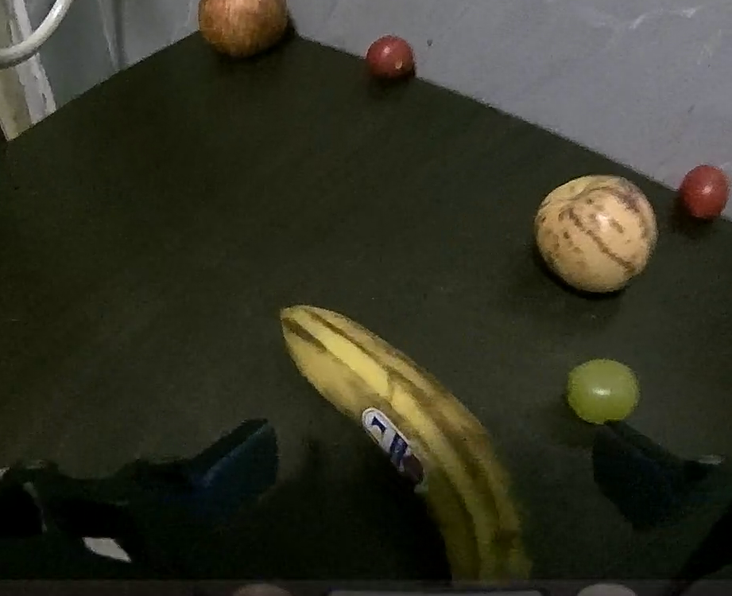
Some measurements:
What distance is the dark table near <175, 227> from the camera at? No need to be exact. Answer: roughly 29 centimeters
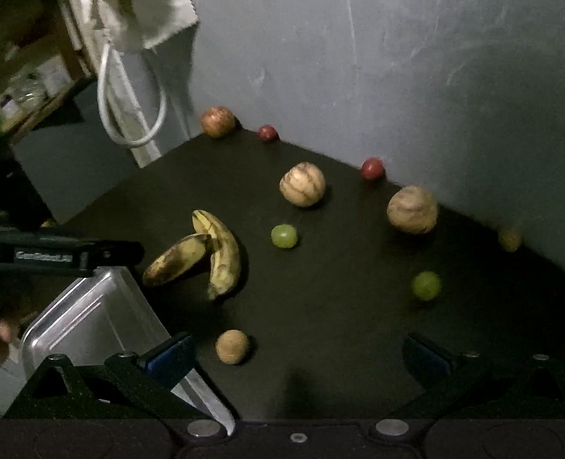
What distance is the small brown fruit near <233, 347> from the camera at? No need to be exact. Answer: roughly 25 centimeters
